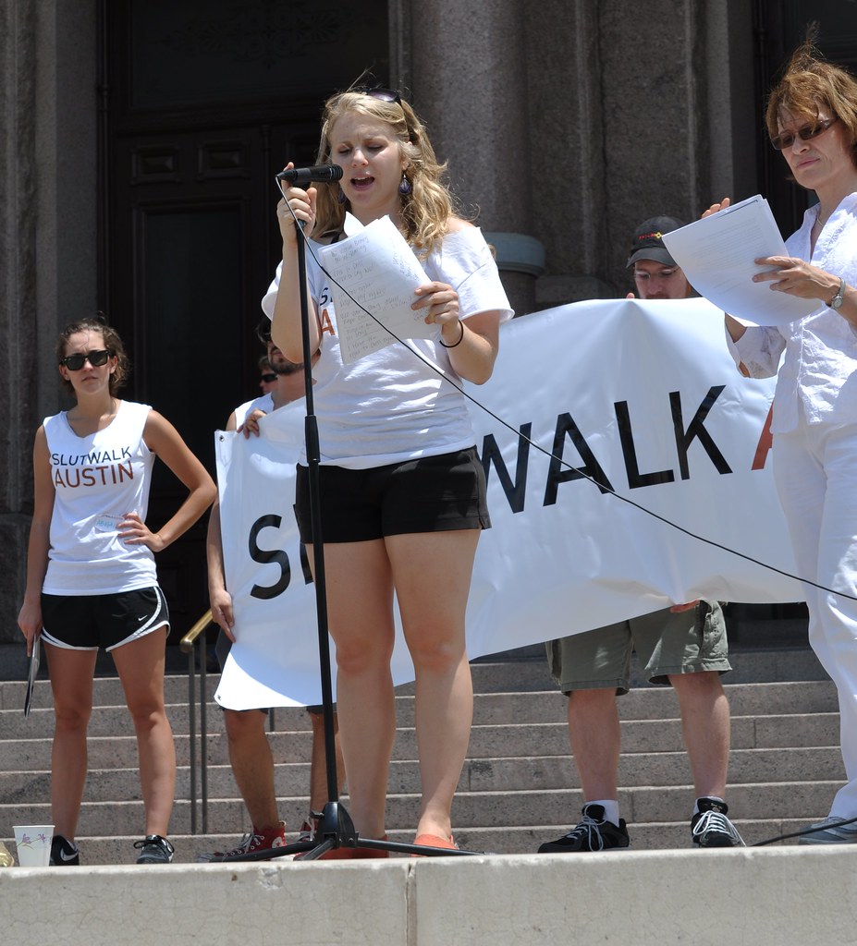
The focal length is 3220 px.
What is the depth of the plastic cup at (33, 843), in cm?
974.2
